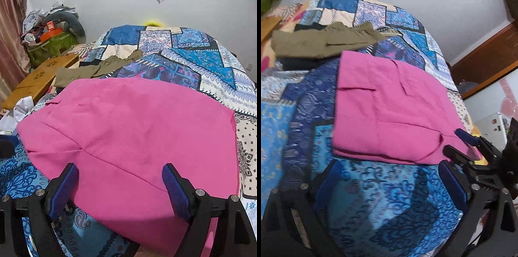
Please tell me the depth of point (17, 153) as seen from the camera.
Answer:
About 0.134 m.
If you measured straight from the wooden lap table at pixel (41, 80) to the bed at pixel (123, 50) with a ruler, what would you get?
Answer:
About 0.455 m.
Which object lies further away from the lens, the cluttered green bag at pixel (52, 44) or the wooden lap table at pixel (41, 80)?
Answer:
The cluttered green bag.
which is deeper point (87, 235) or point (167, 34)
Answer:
Point (167, 34).
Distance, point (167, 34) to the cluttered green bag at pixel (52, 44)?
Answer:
About 1.259 m.
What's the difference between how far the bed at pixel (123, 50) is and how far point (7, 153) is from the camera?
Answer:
About 0.493 m.
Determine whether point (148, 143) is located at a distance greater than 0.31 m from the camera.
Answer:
No.
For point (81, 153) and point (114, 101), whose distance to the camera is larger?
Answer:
Point (114, 101).
